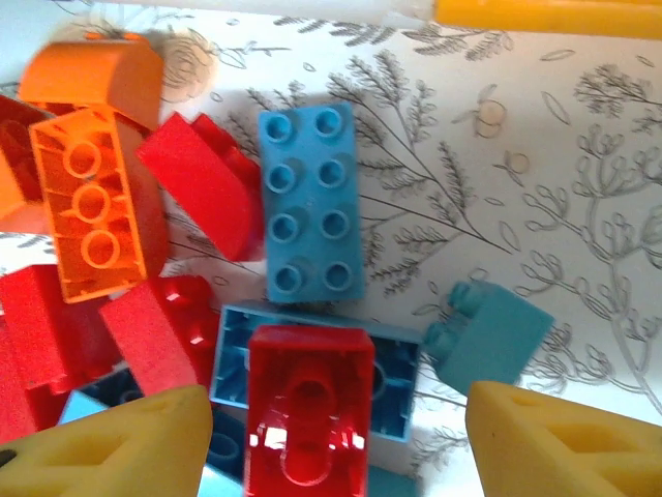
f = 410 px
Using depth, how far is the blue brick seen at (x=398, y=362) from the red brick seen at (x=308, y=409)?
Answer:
Roughly 3.4 cm.
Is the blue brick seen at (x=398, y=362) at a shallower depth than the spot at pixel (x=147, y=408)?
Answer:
nope
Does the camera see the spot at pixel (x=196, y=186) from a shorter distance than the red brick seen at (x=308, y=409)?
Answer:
nope
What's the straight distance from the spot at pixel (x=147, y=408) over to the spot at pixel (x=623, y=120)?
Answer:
About 16.6 cm apart.
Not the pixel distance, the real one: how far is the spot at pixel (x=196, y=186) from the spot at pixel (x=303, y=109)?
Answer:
Estimated: 4.2 cm.
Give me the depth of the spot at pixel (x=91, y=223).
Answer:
Roughly 13.9 cm.
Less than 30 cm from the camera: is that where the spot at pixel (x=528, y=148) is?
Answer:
yep
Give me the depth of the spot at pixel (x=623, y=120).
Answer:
Close to 13.7 cm.
